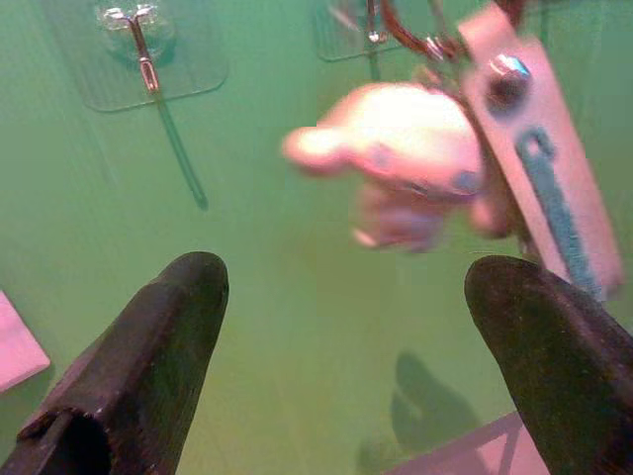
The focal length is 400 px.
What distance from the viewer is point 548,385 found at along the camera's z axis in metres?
0.071

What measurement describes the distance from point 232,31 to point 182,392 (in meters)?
0.136

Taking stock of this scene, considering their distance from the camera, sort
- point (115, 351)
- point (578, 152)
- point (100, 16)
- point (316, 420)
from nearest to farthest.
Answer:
point (115, 351)
point (578, 152)
point (100, 16)
point (316, 420)

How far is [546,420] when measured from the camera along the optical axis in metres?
0.072

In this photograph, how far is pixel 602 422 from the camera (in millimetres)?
59

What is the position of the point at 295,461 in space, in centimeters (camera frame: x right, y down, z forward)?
(-1.7, 15.0, 27.6)

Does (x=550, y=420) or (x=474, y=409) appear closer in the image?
(x=550, y=420)

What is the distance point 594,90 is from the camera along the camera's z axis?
223mm

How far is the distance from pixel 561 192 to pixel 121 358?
0.096 m

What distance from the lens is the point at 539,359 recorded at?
73mm

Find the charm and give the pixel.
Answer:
(397, 163)

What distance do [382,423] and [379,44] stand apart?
9.79 inches

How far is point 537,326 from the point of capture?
0.242 feet

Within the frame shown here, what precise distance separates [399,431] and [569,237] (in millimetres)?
256

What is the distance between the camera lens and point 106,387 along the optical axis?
0.057m

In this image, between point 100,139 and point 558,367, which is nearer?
point 558,367

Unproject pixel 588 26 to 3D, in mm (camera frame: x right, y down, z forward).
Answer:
(138, -112, 203)

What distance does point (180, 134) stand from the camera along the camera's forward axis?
0.530 feet
